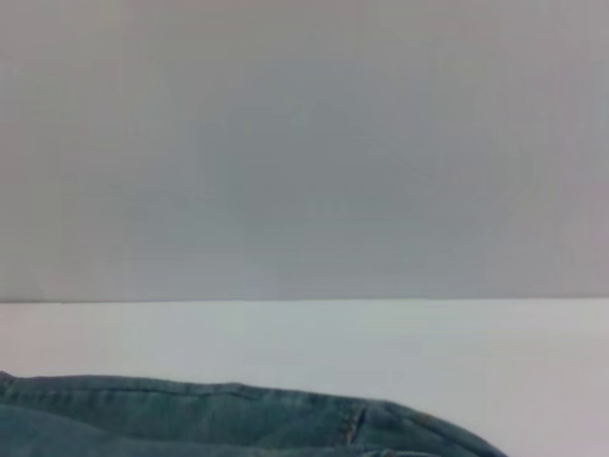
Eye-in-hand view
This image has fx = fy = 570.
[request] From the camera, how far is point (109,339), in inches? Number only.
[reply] 20.0
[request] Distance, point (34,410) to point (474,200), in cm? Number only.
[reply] 33.9
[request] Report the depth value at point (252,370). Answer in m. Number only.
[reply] 0.399
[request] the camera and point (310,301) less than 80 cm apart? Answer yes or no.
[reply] yes
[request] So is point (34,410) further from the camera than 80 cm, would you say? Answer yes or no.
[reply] no
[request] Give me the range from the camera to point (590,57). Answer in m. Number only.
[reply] 0.297
